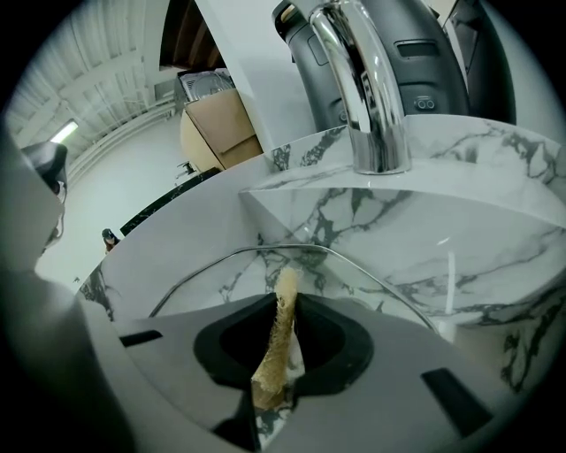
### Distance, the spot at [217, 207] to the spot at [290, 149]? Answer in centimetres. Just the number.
14.4

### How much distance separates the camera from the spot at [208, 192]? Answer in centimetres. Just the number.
18.4

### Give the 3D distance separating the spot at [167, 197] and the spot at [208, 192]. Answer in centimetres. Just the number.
46.5

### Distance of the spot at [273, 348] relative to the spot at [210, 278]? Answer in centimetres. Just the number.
16.7

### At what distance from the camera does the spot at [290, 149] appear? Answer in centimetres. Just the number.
18.7

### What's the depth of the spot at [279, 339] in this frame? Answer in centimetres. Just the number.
9.3

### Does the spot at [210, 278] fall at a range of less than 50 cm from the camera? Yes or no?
yes

